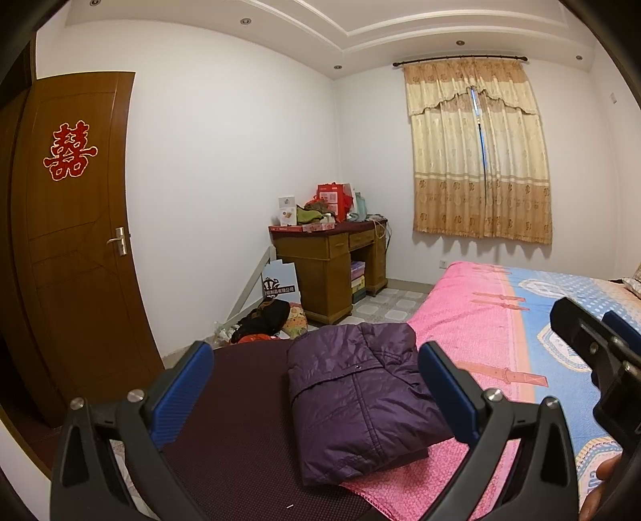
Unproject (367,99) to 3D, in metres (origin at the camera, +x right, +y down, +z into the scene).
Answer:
(0.618, -1.939, 2.233)

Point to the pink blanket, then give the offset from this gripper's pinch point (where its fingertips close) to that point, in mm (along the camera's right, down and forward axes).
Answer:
[472,321], offset (498, 114, 517)

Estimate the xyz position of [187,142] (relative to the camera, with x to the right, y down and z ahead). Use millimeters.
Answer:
(-816, -855, 1312)

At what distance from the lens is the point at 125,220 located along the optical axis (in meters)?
1.009

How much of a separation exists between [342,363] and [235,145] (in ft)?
5.693

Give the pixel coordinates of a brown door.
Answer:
(76, 241)

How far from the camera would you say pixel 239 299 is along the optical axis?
1.839 metres

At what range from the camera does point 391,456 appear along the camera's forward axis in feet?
0.804

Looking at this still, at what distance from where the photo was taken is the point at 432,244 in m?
2.240

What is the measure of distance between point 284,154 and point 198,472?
2.187 metres

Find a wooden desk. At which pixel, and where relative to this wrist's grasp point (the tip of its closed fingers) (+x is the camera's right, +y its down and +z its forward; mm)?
[328,263], offset (112, -101, 1640)

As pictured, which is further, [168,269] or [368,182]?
[368,182]

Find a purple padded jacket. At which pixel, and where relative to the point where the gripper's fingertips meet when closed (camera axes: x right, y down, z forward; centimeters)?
[361, 397], offset (7.1, 14.5, 19.5)

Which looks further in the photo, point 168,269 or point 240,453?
point 168,269

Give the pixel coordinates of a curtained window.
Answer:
(477,160)

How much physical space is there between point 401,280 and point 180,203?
86.36 inches

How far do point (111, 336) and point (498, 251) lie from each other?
296.4cm

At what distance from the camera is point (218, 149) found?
4.954ft

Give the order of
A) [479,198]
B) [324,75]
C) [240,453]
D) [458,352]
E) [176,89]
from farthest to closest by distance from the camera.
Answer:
[324,75] > [479,198] > [176,89] > [458,352] > [240,453]

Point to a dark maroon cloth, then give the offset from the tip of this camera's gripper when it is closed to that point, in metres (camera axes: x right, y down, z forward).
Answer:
[240, 421], offset (-0.138, 0.251, 0.275)

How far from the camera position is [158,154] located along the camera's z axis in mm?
1181

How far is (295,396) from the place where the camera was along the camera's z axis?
1.270ft

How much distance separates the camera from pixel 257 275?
1.926 meters
